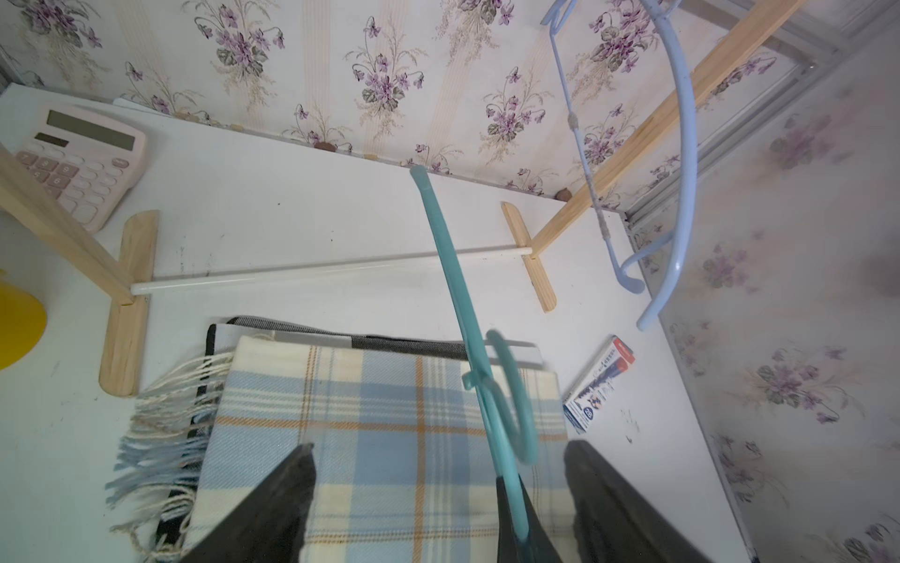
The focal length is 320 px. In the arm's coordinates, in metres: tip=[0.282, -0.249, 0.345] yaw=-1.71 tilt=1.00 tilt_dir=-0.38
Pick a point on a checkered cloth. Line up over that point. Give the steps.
Checkered cloth: pixel (386, 411)
Where the gripper would land: (349, 456)
Offset right in the image ≈ 0.037 m
Offset up in the image ≈ 0.045 m
Image right, in the arm's axes = (cos(yaw), sin(yaw)) = (cos(-1.71), sin(-1.71)) = (-0.139, -0.990)
Image up, in the arm's axes = (-sin(yaw), cos(yaw)) = (0.990, -0.139)
Move = offset right · image right + offset up · image up = 0.037 · (-0.139, -0.990) + 0.045 · (0.990, -0.139) = (0.039, -0.043) m
Goal = tip + move = (0.282, -0.249) + (0.039, -0.043) = (0.321, -0.292) m
Distance to move = √(0.039² + (-0.043)²) = 0.058 m
Already lined up (within 0.02 m)? 0.058 ≥ 0.02, so no
